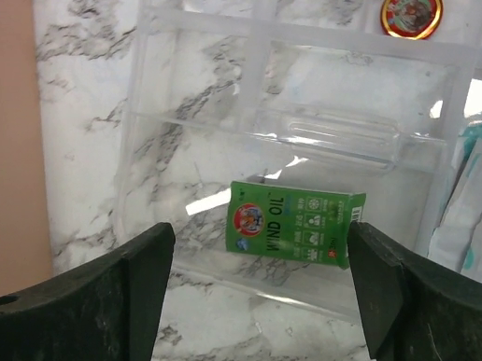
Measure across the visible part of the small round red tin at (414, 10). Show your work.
Physical size ≈ 2.4 cm
Endpoints: (382, 5), (441, 14)
Size in pixels = √((441 − 382)² + (14 − 5)²) = 60 px
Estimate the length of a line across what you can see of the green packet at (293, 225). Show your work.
Physical size ≈ 3.1 cm
Endpoints: (290, 258), (298, 190)
Size in pixels = √((298 − 290)² + (258 − 190)²) = 68 px
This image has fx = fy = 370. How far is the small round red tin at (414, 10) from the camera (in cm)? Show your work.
Depth = focal length × physical size / size in pixels = 370 × 2.4 / 60 = 14.8 cm
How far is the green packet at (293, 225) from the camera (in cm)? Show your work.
Depth = focal length × physical size / size in pixels = 370 × 3.1 / 68 = 16.9 cm
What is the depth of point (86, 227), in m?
0.220
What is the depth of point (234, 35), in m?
0.186
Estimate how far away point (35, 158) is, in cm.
21.8
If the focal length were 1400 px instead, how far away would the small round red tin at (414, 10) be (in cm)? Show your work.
Depth = focal length × physical size / size in pixels = 1400 × 2.4 / 60 = 56.0 cm
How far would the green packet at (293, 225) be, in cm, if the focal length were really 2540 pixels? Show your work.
Depth = focal length × physical size / size in pixels = 2540 × 3.1 / 68 = 115.8 cm
